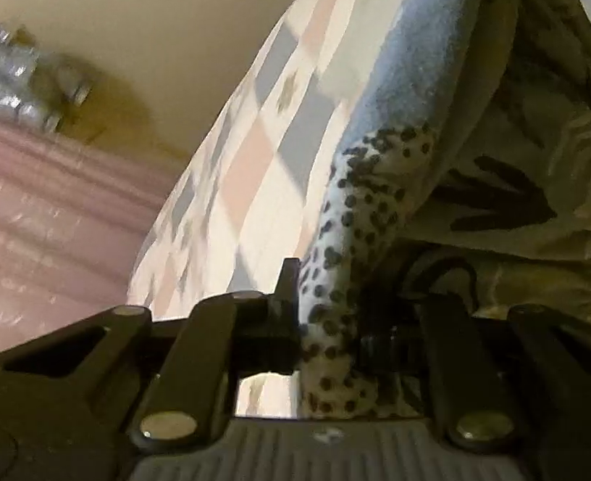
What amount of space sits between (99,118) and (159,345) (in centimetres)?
253.8

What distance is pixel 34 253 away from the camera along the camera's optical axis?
6.589ft

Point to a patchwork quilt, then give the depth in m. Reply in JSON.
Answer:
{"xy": [265, 149], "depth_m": 0.778}

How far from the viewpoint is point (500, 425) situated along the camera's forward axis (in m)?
0.06

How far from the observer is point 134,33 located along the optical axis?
2.01m

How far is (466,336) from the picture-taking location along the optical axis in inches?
3.38

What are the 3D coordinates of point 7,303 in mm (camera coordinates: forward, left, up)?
(1858, 1101, -283)

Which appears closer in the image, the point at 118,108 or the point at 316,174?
the point at 316,174

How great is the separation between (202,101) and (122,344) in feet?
7.64

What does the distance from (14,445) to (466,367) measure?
0.06m

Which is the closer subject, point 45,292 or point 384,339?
point 384,339

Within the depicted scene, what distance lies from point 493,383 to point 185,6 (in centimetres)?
208.2

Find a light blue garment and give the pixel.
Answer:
[411, 83]

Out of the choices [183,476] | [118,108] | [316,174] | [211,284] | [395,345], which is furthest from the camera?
[118,108]

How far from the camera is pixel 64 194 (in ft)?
7.21

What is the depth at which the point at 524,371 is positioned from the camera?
0.08 meters

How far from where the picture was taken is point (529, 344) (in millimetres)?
79

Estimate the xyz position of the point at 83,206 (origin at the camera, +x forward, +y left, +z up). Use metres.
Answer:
(2.228, 0.926, 0.122)

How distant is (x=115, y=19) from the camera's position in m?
1.96
